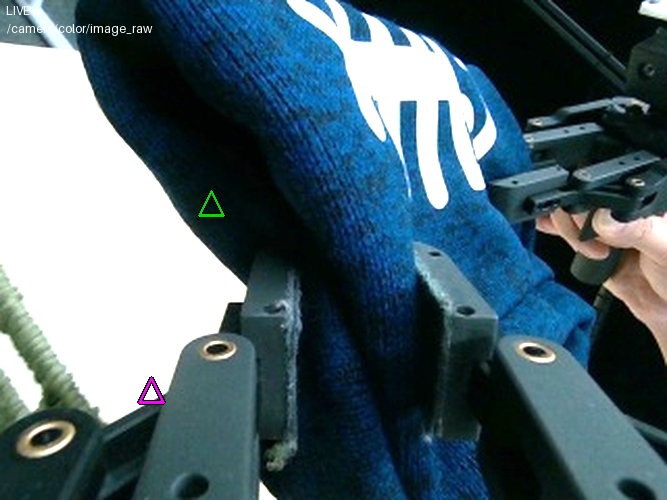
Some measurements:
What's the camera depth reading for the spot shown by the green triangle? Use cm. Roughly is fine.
Approximately 9 cm.
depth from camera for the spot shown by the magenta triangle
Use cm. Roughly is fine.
It's roughly 28 cm from the lens.
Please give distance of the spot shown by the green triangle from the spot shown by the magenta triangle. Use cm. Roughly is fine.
Straight line: 23 cm.
